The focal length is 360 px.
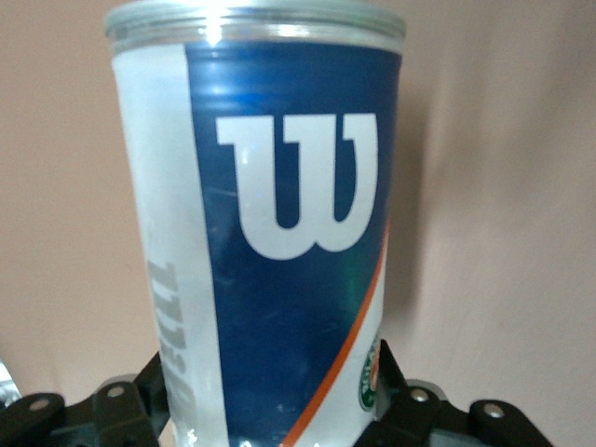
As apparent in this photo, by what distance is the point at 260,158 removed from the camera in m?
0.072

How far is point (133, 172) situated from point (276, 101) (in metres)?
0.041

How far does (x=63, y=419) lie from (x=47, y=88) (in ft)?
0.648

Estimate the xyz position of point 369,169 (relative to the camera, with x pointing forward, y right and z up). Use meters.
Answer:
(0.083, 0.016, 0.013)

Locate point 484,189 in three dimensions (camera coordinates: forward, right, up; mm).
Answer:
(164, 84, 17)

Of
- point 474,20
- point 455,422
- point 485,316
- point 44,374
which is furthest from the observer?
point 44,374

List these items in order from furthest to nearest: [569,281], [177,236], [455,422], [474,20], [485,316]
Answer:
[485,316] > [569,281] > [474,20] > [455,422] > [177,236]

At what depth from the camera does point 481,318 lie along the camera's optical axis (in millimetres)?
194

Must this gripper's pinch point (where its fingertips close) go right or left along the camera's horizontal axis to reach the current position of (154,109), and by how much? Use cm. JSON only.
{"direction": "left", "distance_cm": 2.0}

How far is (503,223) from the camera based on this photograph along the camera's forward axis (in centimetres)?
16.8

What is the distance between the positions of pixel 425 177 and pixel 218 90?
125mm

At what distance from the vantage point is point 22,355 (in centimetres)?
38.8

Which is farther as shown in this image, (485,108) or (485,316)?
(485,316)

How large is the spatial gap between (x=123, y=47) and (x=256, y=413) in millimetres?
92

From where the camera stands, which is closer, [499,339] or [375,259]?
[375,259]

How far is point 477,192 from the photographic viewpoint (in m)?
0.166

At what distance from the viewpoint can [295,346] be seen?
8.9 centimetres

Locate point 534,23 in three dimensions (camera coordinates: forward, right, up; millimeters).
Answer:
(132, 86, 75)

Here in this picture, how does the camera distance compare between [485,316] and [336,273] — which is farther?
[485,316]

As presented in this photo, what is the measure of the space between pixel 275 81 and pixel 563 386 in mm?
229

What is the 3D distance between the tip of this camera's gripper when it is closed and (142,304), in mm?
165

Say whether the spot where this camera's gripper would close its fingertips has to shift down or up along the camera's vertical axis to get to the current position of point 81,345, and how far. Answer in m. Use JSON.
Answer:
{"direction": "down", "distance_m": 0.051}

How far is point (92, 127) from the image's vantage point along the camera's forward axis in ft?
0.715

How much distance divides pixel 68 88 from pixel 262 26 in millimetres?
199

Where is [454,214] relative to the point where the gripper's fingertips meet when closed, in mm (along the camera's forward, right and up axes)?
(9, 85, 68)

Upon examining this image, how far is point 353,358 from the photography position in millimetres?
99

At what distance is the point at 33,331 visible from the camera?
356 millimetres
